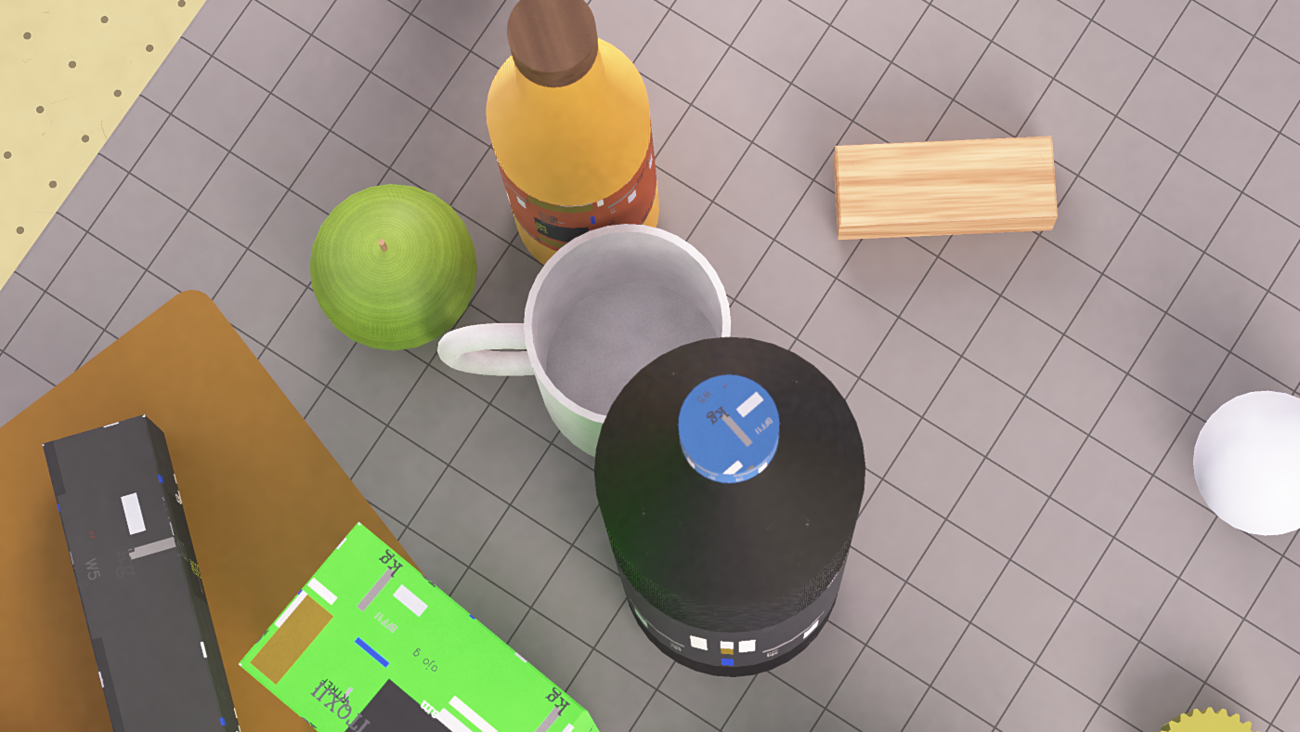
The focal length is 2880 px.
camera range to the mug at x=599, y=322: 1178 mm.
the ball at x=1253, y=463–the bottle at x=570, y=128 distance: 300 mm.
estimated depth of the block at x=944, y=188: 1165 mm.
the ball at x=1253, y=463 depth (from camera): 1107 mm.
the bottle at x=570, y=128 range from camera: 1020 mm.
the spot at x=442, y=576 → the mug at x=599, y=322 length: 121 mm.
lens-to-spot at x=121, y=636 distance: 1120 mm.
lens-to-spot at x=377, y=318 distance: 1133 mm.
